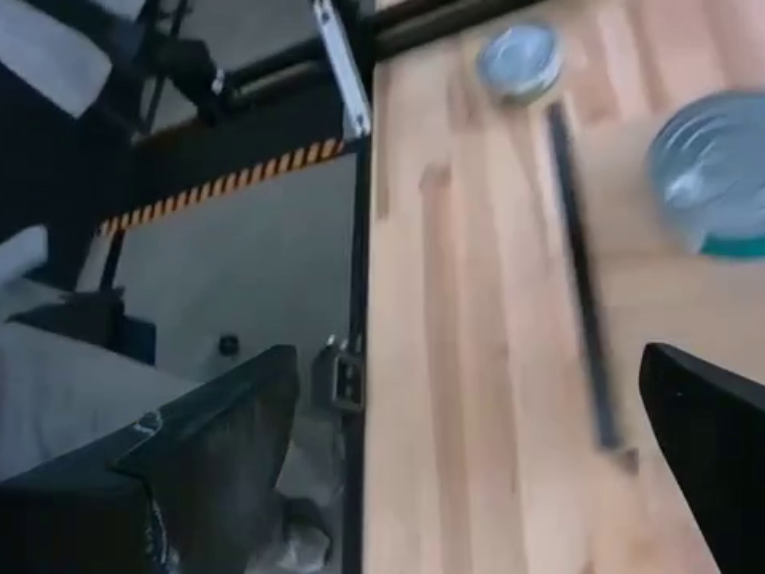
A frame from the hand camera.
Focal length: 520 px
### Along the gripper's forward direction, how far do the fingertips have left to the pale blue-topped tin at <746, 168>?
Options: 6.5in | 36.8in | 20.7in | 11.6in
6.5in

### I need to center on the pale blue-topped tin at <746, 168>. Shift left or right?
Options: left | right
right

